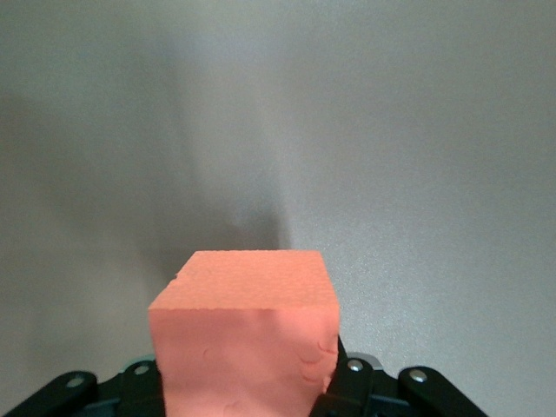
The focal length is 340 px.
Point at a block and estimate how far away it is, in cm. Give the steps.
Pixel: (244, 325)
Opposite edges: (151, 333), (338, 333)
Apparent size = 338 - 151 = 187 px
Physical size: about 6.2 cm
Depth = focal length * physical size / apparent size = 340 * 6.2 / 187 = 11.3 cm
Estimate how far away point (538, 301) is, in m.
0.221
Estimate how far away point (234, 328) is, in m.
0.110
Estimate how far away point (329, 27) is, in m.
0.207
